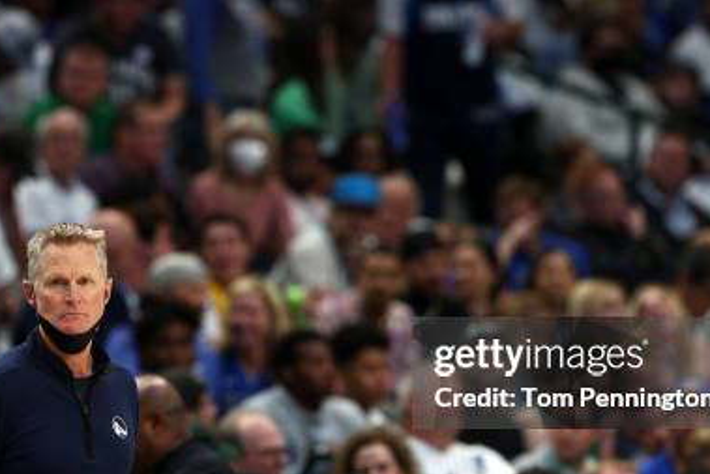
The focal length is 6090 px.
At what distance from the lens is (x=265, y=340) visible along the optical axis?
28.6 metres

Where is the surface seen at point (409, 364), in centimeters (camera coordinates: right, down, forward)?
(26, 61, 2936)

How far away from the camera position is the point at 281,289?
31763mm

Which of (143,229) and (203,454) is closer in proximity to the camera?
(203,454)

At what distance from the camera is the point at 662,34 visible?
43.1m

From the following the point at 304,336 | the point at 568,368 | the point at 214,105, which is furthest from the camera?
the point at 214,105

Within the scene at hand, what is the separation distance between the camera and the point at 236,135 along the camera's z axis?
3256cm

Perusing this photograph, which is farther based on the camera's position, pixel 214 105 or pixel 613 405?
pixel 214 105

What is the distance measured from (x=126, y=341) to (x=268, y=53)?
10423 mm

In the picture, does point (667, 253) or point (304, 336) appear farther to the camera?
point (667, 253)

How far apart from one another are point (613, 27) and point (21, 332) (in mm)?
14645

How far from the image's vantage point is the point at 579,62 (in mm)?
40545

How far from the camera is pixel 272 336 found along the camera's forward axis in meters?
28.6

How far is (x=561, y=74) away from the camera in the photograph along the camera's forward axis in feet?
130

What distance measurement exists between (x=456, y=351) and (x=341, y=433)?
26.3 feet

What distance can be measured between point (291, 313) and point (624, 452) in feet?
9.56

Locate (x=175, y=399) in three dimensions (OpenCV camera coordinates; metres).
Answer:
(-0.60, 0.54, 20.32)

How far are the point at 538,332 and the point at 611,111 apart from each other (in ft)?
62.5

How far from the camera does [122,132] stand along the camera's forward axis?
108 feet

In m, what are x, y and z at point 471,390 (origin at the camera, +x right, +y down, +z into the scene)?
(0.37, 0.49, 19.33)

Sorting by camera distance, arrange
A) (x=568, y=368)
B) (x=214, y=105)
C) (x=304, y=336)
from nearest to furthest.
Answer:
(x=568, y=368), (x=304, y=336), (x=214, y=105)

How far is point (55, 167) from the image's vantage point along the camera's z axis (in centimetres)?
3138

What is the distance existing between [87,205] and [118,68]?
3.03 m
